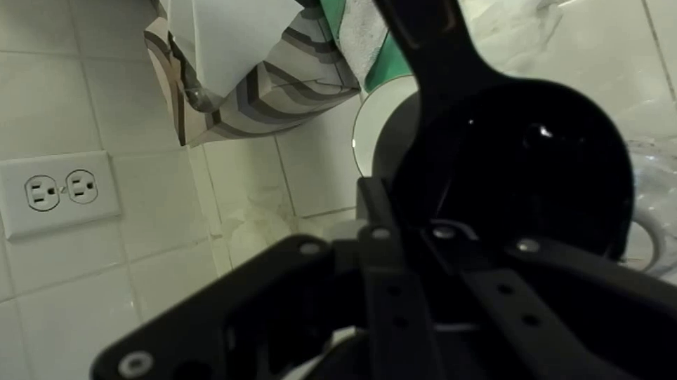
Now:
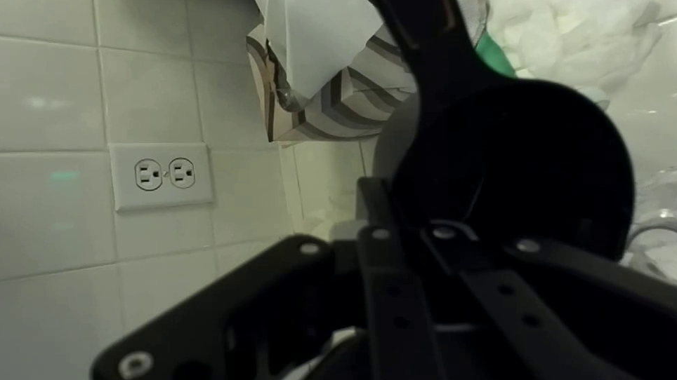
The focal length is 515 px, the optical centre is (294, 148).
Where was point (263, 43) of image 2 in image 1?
[164, 38]
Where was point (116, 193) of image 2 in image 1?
[4, 218]
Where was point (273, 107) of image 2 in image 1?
[183, 108]
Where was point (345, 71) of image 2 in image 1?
[261, 65]
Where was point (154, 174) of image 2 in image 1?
[49, 192]
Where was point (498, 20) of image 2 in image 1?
hidden
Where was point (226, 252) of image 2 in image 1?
[140, 266]
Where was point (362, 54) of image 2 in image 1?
[278, 46]
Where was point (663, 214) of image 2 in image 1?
hidden
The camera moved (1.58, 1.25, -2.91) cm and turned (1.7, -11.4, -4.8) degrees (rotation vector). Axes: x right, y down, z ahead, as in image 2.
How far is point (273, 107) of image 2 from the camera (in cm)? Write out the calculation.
Same point in image 1: (183, 108)
Lens distortion: small
Corrected for the turn = (183, 108) rotated by (-1.7, 11.4, 4.8) degrees = (290, 119)
Disparity in x = 290 - 273 = 17 px
Pixels from centre = 290 - 294 = -4 px
Depth = (focal length * move right - pixels from centre * move ahead) / disparity = (515 * 1.58 - (-4) * (-2.91)) / 17 = (813.7 - 11.64) / 17 = 802.06 / 17 = 47.2 cm
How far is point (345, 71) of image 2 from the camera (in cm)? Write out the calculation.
Same point in image 1: (261, 65)
Lens distortion: small
Corrected for the turn = (261, 65) rotated by (-1.7, 11.4, 4.8) degrees = (370, 82)
Disparity in x = 370 - 345 = 25 px
Pixels from centre = 370 - 294 = 76 px
Depth = (focal length * move right - pixels from centre * move ahead) / disparity = (515 * 1.58 - 76 * (-2.91)) / 25 = (813.7 - (-221.16)) / 25 = 1034.86 / 25 = 41.4 cm
